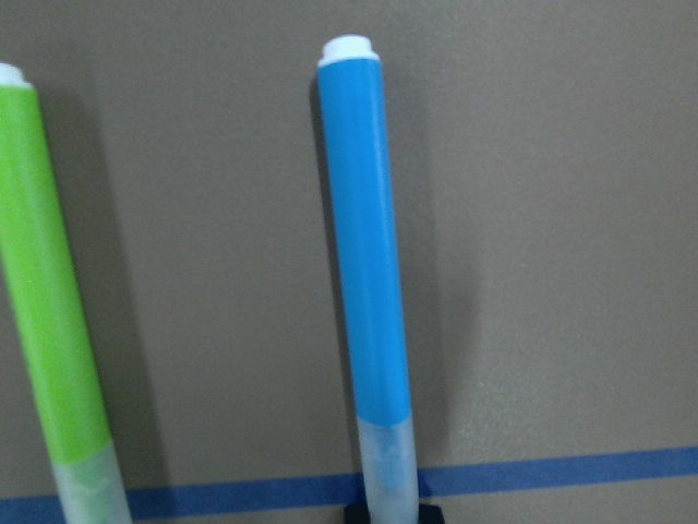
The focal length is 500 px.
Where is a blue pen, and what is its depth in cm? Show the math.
Pixel: (350, 73)
Endpoints: (342, 282), (398, 277)
Apparent span = √((398 − 342)² + (282 − 277)²) = 56 px
Actual span ≈ 1.4 cm
Depth = focal length × actual span ÷ apparent span = 500 × 1.4 ÷ 56 = 12.5 cm
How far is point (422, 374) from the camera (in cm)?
14.8
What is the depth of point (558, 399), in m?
0.153
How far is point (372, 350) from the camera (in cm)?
12.7
